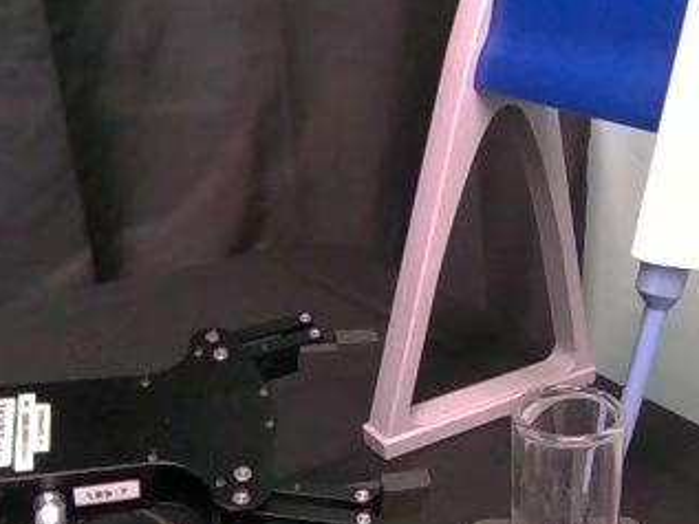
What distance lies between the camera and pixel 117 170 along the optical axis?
740 millimetres

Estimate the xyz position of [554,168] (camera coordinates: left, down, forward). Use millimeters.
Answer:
(-119, -55, 496)

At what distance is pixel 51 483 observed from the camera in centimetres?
30.3

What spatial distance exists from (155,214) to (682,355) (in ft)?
1.817

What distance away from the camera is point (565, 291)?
54.3 centimetres

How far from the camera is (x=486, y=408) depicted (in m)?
0.534

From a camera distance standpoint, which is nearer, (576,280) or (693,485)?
(693,485)

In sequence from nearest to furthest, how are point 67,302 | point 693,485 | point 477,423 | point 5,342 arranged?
point 693,485, point 477,423, point 5,342, point 67,302

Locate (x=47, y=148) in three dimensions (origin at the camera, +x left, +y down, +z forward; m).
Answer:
(0.223, -0.085, 0.694)

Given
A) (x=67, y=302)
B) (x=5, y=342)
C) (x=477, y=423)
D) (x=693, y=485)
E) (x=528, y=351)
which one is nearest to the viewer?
(x=693, y=485)

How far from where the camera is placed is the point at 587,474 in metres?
0.132

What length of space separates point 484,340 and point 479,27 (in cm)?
26.4

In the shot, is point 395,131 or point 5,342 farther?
point 395,131

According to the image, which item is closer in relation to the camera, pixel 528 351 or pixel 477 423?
pixel 477 423

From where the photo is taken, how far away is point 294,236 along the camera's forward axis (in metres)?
0.839

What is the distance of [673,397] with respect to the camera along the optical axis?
0.924m

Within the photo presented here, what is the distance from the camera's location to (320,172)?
2.703 feet

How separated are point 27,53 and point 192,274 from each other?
214 mm

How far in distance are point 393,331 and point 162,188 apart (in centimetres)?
34.1

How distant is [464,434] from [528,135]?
0.184 m

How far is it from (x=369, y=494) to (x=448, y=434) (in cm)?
20.7

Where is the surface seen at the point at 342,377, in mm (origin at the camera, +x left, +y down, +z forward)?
(3, 77, 584)

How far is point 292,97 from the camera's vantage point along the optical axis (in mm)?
786
